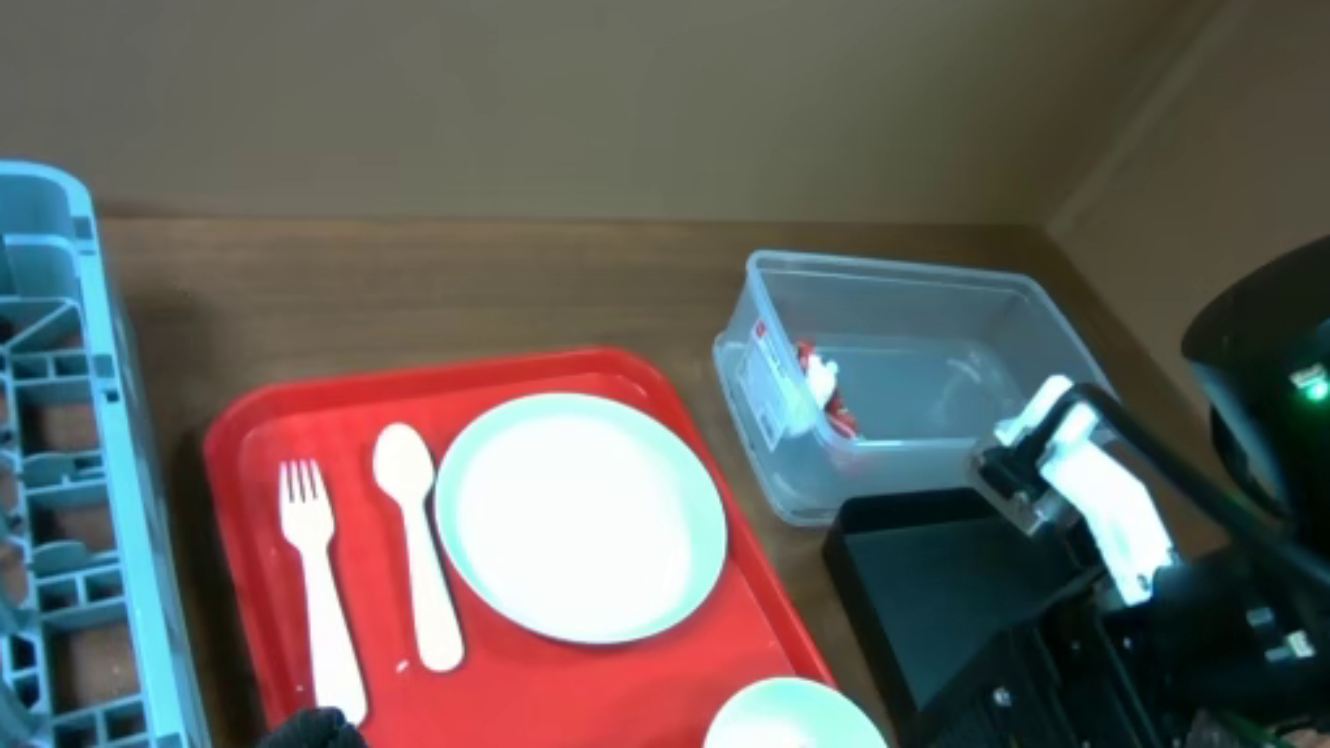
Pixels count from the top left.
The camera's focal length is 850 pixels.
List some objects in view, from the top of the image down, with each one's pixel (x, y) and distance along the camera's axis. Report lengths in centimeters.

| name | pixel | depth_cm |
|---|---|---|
| clear plastic container | [932, 358] | 80.2 |
| white plastic spoon | [402, 465] | 50.6 |
| white plastic fork | [306, 509] | 47.1 |
| white plate | [572, 517] | 54.4 |

